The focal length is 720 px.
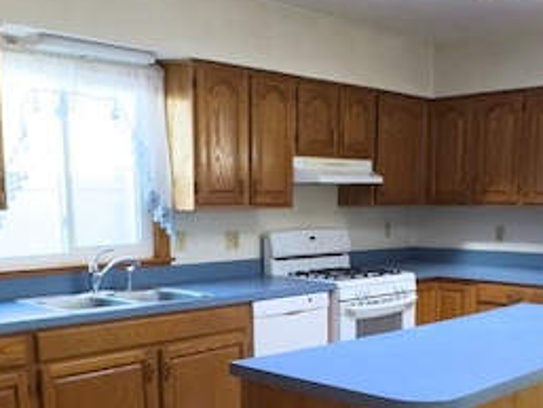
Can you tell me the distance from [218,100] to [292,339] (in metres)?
1.33

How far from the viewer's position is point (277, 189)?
4.23 meters

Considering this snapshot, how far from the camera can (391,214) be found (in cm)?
545

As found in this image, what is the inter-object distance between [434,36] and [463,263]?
159 cm

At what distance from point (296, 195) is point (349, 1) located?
1.21 m

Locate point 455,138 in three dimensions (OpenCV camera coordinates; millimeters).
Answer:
(1287, -437, 5105)

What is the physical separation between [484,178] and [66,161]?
275 cm

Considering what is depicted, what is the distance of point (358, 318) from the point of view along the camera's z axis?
4090 millimetres

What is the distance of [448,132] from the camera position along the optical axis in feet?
16.9

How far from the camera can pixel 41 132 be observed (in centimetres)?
357

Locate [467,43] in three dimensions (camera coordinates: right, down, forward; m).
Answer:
(1.34, -1.06, 5.08)

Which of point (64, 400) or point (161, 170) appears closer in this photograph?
point (64, 400)

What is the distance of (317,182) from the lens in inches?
172

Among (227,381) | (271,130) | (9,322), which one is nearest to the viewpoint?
(9,322)

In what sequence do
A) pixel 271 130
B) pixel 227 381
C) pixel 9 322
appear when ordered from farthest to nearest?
pixel 271 130 → pixel 227 381 → pixel 9 322

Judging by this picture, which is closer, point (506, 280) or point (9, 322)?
point (9, 322)

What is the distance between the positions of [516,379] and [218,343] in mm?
1902

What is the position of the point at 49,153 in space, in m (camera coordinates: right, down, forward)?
(-1.07, -0.23, 3.61)

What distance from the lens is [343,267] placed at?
4.80 meters

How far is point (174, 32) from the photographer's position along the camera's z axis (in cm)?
377

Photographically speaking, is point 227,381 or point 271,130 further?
point 271,130

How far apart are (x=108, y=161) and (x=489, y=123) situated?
2567 mm

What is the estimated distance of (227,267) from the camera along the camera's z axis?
4271 mm
